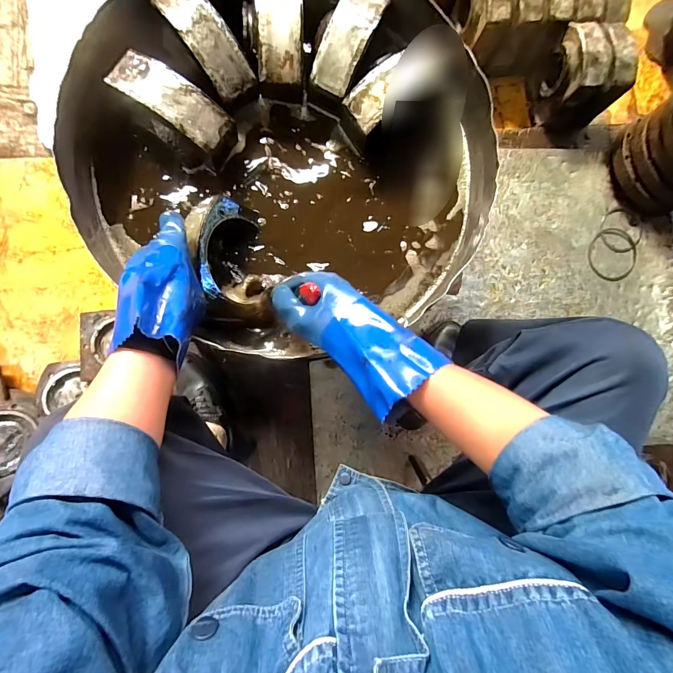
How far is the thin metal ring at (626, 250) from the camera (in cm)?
100.4
